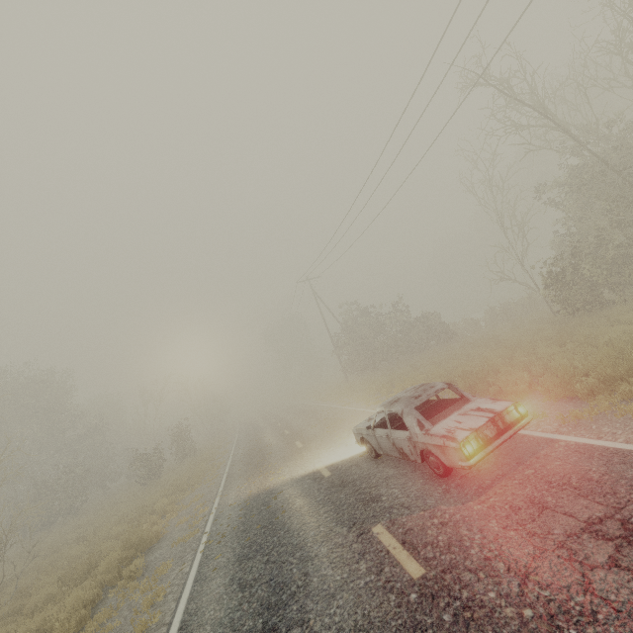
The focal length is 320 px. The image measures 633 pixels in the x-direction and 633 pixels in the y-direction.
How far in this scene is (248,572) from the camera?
5805 millimetres

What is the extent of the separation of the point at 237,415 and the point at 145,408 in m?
34.5

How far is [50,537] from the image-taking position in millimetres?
19125

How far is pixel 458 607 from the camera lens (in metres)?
3.25

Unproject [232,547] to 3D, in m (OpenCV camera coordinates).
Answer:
(-1.88, 5.21, 7.14)

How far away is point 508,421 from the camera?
5.46 meters

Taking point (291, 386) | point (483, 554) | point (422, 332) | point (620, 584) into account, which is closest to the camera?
point (620, 584)

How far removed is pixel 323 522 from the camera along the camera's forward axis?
20.5 ft

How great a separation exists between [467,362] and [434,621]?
13.0 m

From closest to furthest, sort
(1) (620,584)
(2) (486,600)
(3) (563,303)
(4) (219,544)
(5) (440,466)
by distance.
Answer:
(1) (620,584) < (2) (486,600) < (5) (440,466) < (4) (219,544) < (3) (563,303)

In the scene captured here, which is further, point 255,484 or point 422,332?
point 422,332

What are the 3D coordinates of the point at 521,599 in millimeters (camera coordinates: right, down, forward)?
(1980, 2733, 3053)

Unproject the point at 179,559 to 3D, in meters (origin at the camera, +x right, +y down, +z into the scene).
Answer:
(-3.64, 6.45, 8.41)

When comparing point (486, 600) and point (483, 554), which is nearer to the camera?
point (486, 600)

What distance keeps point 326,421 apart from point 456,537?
12583 mm

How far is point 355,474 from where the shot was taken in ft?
25.9

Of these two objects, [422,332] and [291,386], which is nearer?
[422,332]

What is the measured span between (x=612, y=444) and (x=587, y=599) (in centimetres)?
303

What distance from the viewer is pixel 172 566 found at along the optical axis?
8172 mm

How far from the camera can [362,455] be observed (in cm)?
897

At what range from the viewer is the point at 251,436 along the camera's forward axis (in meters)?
24.3

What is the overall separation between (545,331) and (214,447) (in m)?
26.5
